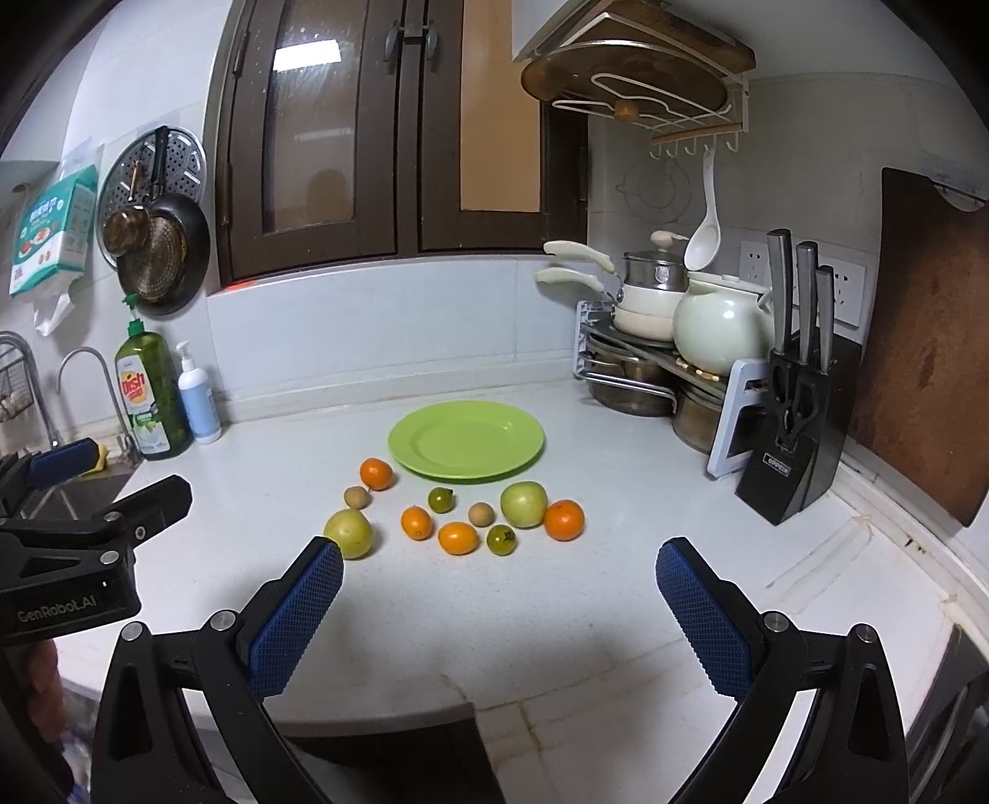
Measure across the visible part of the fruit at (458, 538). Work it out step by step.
Real size ~ 4.1 cm
Opposite edges: (437, 538), (479, 538)
Size in pixels = 479 - 437 = 42 px
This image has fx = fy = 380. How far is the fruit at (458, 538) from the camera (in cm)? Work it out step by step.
Depth = focal length * real size / size in pixels = 380 * 4.1 / 42 = 37.1 cm
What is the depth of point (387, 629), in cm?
27.7
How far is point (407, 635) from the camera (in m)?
0.273
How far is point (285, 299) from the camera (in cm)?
56.9
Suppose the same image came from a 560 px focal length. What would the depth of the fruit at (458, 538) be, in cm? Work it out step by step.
Depth = focal length * real size / size in pixels = 560 * 4.1 / 42 = 54.7 cm
